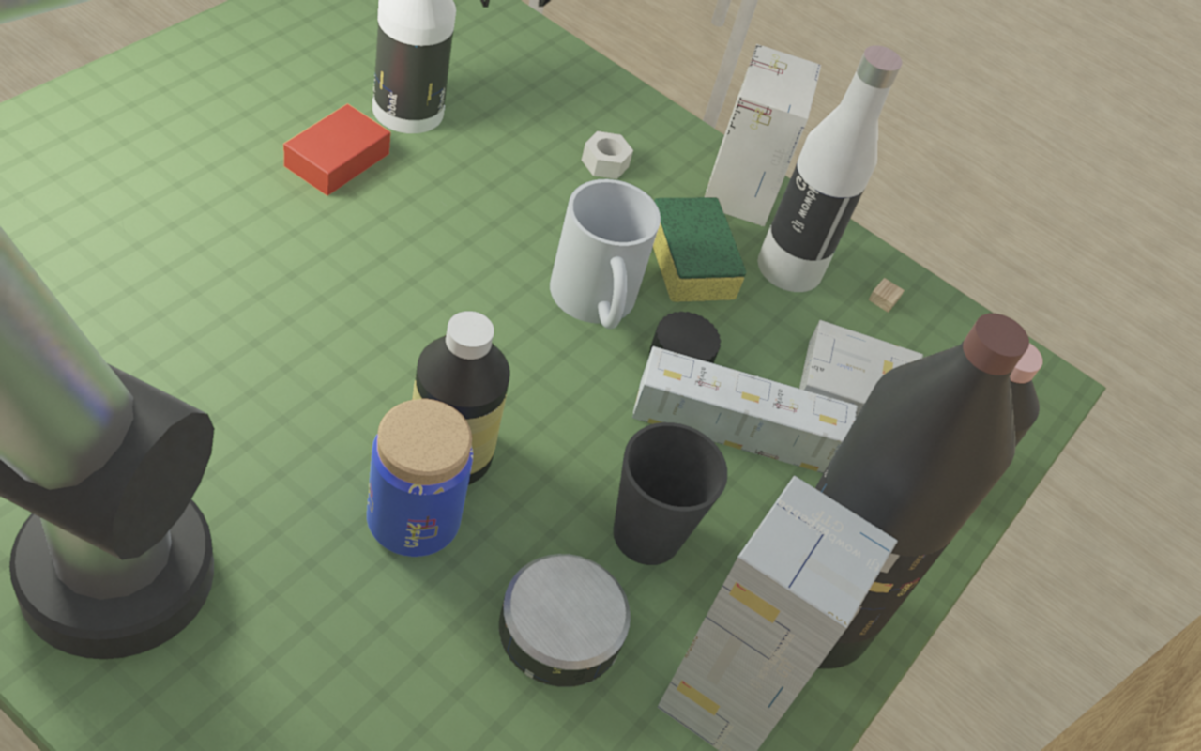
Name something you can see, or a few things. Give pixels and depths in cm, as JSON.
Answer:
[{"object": "sponge", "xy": [697, 250], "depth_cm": 105.7}, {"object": "box", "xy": [336, 149], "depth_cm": 106.2}]

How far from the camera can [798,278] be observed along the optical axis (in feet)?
3.562

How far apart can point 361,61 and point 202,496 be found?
50.1 cm

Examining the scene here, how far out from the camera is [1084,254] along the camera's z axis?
2.492 meters

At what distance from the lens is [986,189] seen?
2565 millimetres

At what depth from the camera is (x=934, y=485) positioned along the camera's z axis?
0.695 metres

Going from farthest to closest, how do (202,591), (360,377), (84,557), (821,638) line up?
(360,377) → (202,591) → (84,557) → (821,638)

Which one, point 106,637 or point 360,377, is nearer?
point 106,637

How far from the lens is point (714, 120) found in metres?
2.471

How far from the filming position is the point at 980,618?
74.82 inches

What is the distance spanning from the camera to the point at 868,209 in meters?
2.452

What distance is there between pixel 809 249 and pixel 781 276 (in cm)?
4.2

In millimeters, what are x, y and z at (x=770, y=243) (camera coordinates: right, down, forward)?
(148, -115, 1083)

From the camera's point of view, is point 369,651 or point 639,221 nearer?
point 369,651

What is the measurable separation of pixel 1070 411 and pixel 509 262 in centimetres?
49.8

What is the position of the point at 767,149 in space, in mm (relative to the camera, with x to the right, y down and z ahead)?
(145, -196, 1081)

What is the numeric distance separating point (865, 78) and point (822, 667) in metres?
0.438

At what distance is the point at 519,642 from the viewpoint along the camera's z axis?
80.3 cm
